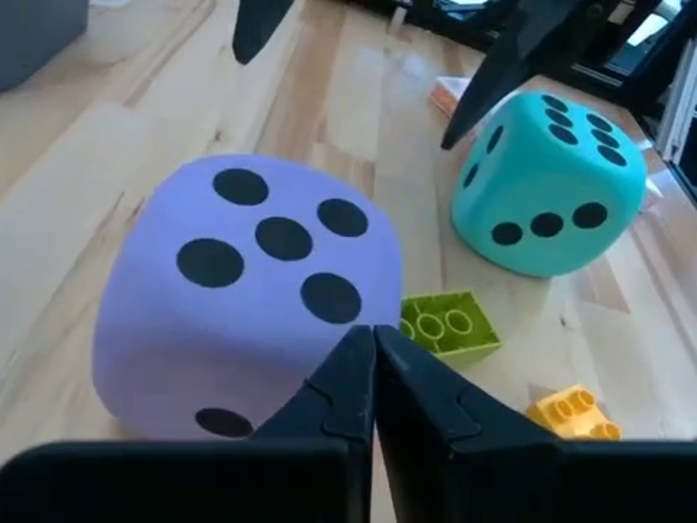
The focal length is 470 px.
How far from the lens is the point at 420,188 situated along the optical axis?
31.9 centimetres

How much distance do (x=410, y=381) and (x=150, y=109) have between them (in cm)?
26.6

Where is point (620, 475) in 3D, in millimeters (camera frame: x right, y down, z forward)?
(21, 16, 36)

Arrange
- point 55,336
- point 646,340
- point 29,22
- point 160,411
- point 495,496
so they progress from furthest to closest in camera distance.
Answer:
1. point 646,340
2. point 29,22
3. point 55,336
4. point 160,411
5. point 495,496

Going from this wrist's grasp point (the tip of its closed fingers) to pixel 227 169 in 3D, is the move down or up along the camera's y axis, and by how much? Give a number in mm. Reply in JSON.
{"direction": "up", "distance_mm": 48}

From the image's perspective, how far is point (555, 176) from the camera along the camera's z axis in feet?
0.794

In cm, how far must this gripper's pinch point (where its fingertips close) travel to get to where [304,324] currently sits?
1.9

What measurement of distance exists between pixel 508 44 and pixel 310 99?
0.208 metres

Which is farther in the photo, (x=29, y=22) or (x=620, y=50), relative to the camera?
(x=29, y=22)

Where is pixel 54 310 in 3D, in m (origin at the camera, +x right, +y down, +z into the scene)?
(-0.115, 0.019, 0.179)

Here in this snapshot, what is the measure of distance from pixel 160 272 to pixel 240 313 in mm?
22

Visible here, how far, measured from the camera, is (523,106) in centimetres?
26.0

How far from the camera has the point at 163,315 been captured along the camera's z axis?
0.110 metres

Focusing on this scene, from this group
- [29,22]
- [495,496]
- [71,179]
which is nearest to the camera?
[495,496]

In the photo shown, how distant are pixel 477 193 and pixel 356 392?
0.225 metres

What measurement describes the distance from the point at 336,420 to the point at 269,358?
51 mm

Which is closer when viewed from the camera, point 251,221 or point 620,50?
point 251,221

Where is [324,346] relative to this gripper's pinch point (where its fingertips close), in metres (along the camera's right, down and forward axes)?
(-0.013, 0.001, 0.005)

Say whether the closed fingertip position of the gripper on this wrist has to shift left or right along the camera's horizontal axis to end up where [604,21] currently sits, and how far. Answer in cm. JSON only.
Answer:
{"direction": "right", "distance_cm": 8.9}

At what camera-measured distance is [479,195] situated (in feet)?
0.890

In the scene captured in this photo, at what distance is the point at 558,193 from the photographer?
0.813 feet

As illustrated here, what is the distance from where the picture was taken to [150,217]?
12.3 cm

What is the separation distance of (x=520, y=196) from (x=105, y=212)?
8.30 inches

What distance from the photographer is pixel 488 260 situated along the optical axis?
0.955 feet

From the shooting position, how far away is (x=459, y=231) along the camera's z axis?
291 millimetres

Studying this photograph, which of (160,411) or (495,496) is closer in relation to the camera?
(495,496)

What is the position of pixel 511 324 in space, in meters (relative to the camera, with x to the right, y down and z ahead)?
(0.089, 0.035, 0.260)
